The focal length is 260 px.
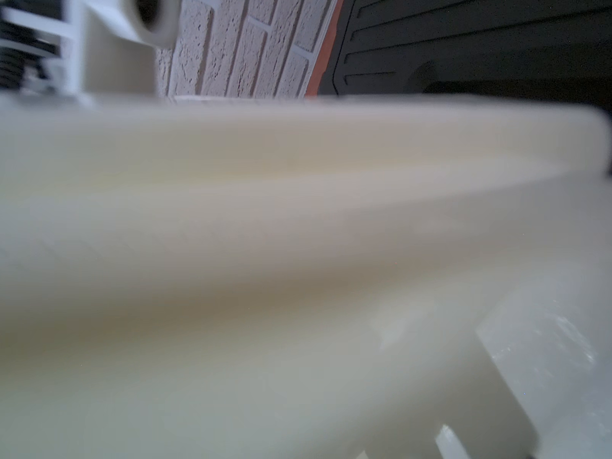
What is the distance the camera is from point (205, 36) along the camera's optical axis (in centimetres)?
45.6

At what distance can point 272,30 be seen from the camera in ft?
1.560

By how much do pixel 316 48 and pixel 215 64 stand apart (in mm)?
200

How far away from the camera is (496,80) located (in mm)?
128

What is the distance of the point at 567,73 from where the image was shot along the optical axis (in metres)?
0.106

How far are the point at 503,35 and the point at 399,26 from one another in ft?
0.239

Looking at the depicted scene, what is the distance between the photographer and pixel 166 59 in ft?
1.521

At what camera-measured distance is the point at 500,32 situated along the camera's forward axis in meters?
0.126

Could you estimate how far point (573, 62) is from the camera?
0.344 ft

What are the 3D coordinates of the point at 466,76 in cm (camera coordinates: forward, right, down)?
(13.8, 8.6, -7.7)

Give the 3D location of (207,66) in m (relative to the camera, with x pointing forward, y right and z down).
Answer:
(0.488, -0.187, -0.289)

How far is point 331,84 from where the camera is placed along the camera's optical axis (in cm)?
23.5

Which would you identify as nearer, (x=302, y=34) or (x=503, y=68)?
(x=503, y=68)

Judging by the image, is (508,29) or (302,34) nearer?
(508,29)

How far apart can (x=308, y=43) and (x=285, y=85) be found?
0.279ft

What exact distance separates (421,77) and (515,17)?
0.157 ft

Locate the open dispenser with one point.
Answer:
[262,199]

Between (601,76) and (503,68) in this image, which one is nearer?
(601,76)
